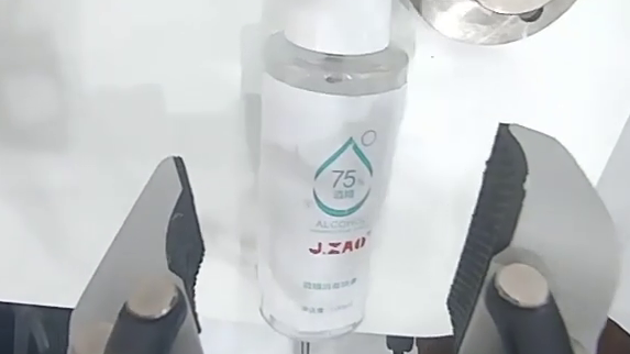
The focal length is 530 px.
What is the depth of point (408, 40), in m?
0.16
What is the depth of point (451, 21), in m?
0.15
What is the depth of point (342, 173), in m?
0.14
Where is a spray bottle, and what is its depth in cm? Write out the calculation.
Position in the image: (333, 73)
Edges: (263, 84), (402, 93)
Size in the image = √((402 - 263)² + (93 - 84)²) = 139 px
Physical size ≈ 3.5 cm
Distance from the camera = focal length · physical size / size in the image = 530 · 3.5 / 139 = 13.3 cm
